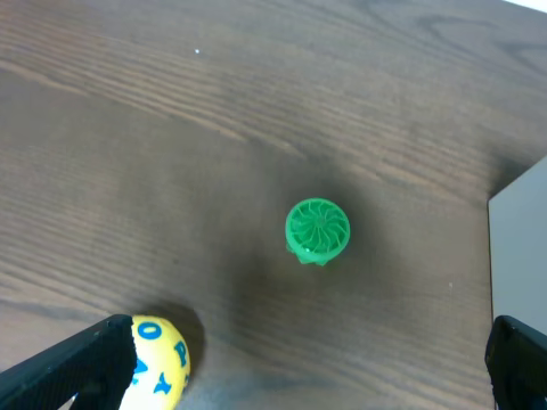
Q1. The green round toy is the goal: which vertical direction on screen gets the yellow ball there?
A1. up

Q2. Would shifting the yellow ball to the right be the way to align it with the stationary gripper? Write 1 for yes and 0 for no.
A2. 1

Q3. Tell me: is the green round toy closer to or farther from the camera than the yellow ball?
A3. farther

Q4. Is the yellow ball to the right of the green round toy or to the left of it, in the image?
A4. left

